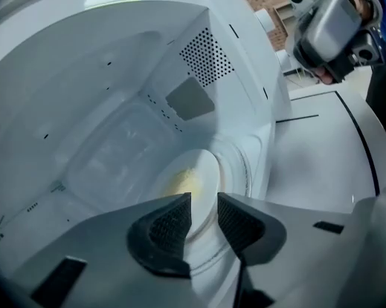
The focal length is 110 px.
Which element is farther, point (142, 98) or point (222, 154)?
point (142, 98)

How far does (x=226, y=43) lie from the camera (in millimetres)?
86

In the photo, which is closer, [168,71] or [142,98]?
[168,71]

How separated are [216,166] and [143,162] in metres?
0.204

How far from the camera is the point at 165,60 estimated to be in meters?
0.141

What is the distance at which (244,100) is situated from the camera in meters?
0.138

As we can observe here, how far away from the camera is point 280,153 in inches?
6.06

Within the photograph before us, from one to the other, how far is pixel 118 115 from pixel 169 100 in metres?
0.131

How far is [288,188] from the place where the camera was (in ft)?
0.391

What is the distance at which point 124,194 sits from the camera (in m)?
0.242

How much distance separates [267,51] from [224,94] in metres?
0.091

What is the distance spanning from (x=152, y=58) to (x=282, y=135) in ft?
0.846

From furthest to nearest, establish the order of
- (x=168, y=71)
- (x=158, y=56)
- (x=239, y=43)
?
(x=168, y=71), (x=158, y=56), (x=239, y=43)

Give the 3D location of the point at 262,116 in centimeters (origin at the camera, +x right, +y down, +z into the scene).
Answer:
(10.2, -5.3, 14.1)

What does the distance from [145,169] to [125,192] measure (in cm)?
7.3

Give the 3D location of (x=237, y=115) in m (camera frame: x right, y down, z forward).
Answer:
(0.072, -0.061, 0.165)

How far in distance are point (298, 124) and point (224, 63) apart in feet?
0.575

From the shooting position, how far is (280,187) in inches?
5.02

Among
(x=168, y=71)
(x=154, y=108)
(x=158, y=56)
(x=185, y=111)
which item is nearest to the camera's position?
(x=158, y=56)

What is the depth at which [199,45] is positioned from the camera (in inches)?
3.96

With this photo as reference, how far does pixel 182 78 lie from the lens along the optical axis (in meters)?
0.158

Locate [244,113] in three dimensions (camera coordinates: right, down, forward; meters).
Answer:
(0.079, -0.061, 0.154)
